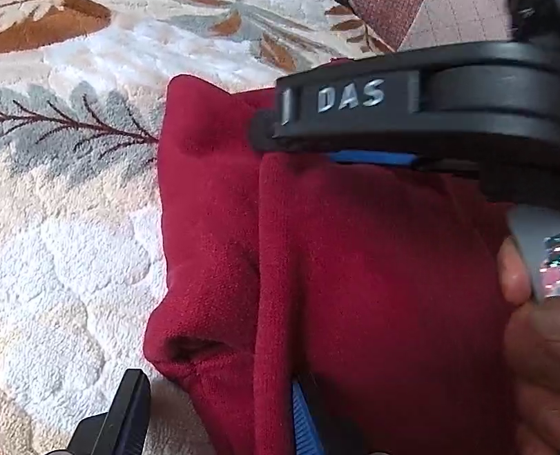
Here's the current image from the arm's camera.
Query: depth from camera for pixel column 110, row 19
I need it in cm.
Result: It's roughly 23.2 centimeters from the lens.
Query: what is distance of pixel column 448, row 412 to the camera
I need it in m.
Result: It's 0.126 meters away.
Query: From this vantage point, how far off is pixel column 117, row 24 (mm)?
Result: The depth is 231 millimeters.
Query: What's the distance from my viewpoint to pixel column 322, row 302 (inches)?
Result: Maybe 5.0 inches.
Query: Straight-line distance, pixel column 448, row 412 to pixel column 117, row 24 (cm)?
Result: I get 26.5 centimeters.
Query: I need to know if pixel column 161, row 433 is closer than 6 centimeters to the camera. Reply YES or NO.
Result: NO
